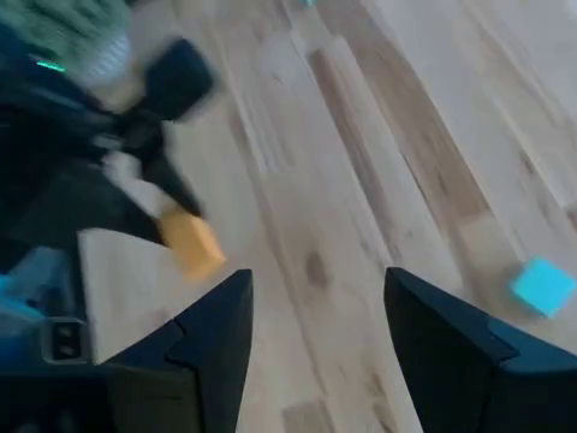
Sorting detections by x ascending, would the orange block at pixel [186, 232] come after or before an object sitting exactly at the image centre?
Before.
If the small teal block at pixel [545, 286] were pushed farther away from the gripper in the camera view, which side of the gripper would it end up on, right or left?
Right.
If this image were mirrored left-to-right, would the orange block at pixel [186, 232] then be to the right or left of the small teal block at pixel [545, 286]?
Right.
